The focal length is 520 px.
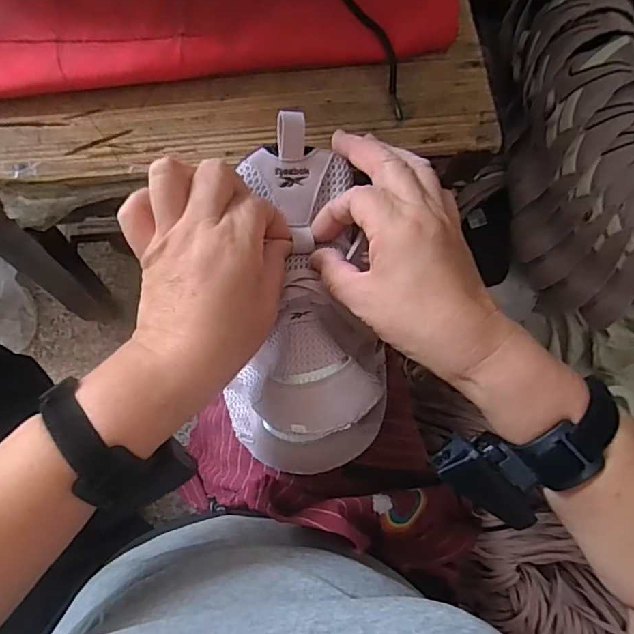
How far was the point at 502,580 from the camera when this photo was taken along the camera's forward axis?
2.109ft

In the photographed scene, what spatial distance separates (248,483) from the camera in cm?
39.1

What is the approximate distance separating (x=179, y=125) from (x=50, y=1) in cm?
12.2

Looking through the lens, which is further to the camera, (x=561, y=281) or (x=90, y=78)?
(x=561, y=281)

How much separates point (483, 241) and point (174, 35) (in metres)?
0.571

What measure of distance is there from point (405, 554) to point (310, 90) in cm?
35.6

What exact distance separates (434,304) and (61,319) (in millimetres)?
694

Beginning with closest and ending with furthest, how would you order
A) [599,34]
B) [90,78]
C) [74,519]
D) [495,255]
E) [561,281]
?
[74,519], [90,78], [599,34], [561,281], [495,255]

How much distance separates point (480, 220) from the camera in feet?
2.727

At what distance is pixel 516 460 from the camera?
1.020ft

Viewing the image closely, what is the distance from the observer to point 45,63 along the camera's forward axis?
37.7 centimetres

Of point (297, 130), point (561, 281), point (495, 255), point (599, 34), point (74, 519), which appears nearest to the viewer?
point (74, 519)

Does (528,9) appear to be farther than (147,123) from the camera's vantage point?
Yes

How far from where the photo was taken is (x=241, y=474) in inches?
15.81

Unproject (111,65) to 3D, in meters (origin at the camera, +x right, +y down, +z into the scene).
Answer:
(-0.147, -0.175, 0.387)

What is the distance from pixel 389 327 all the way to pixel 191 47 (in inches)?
9.81

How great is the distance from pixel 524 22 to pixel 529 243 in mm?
271

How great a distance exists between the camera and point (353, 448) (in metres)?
0.374

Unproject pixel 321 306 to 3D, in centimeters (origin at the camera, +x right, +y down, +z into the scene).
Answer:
(0.2, -0.5, 34.8)

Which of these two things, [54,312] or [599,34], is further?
[54,312]

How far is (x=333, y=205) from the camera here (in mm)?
343

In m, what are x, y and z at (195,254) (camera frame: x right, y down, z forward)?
(-0.066, -0.032, 0.282)

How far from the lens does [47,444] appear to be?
25.3 cm
